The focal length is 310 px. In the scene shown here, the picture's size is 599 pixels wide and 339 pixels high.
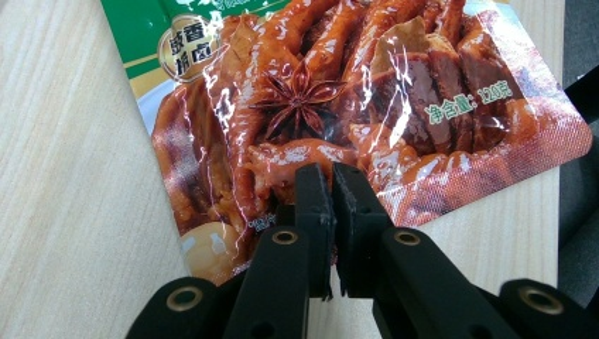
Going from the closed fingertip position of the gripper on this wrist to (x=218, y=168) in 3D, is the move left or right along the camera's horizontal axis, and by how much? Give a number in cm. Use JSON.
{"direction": "left", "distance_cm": 3.8}

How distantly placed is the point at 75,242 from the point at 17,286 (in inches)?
0.84

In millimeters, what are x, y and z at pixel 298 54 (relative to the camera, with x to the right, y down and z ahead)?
(0, -44, 115)

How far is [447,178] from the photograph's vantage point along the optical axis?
0.115 meters

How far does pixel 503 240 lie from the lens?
0.118 metres

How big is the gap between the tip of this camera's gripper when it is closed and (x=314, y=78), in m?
0.042

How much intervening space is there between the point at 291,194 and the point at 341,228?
0.030m

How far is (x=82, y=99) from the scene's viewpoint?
0.116 metres

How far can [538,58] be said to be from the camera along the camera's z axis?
5.15 inches

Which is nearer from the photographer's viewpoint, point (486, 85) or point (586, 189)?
point (486, 85)

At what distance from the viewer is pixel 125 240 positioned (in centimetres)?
10.7

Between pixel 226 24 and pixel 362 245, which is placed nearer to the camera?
pixel 362 245

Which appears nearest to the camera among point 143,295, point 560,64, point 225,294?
point 225,294

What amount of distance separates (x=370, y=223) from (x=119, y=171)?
0.093 meters

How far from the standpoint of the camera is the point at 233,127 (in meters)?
0.108

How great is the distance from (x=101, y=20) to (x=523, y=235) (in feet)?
0.623

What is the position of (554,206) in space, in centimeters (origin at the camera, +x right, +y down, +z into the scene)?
(10.3, 1.5, 12.3)

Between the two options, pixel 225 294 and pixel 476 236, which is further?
pixel 476 236

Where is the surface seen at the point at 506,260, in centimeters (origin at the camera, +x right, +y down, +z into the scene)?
(7.9, 3.5, 11.7)

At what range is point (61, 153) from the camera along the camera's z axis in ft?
0.366

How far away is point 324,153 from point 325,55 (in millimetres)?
38

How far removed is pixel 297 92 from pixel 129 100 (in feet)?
0.214

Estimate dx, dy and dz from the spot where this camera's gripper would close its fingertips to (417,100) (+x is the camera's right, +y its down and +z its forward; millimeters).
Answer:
(35, -34, 3)

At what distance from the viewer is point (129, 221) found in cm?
10.9

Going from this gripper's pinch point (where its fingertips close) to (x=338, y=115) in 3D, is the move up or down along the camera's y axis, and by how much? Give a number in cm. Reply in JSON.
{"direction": "up", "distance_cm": 2.7}

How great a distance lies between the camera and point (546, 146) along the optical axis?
0.121 metres

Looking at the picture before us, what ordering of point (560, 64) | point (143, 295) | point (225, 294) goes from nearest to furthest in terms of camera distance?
1. point (225, 294)
2. point (143, 295)
3. point (560, 64)
